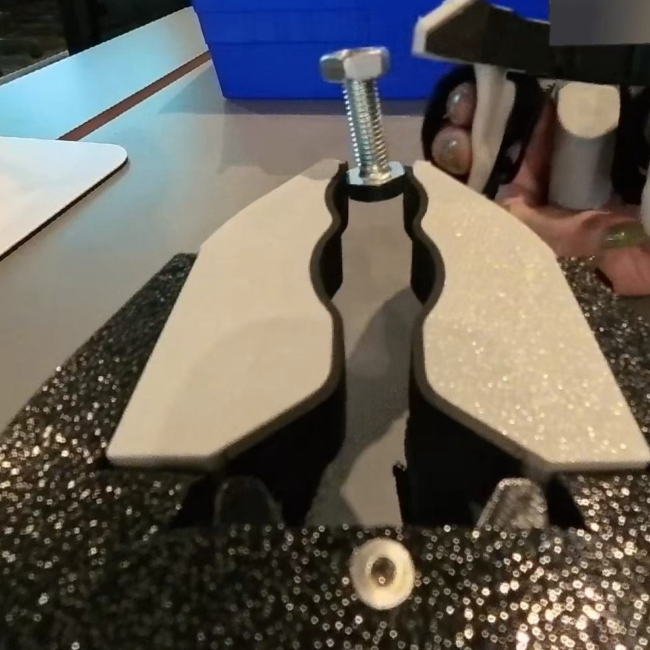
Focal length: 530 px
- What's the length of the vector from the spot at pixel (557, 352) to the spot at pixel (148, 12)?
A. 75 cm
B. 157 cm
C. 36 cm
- B
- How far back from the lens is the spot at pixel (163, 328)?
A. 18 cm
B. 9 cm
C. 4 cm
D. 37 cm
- B
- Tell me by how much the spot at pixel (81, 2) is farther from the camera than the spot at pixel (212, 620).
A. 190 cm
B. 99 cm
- B
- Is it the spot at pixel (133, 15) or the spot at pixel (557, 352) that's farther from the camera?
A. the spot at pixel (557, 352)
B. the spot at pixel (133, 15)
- B
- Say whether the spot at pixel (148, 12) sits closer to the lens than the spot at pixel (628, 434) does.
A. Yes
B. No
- B
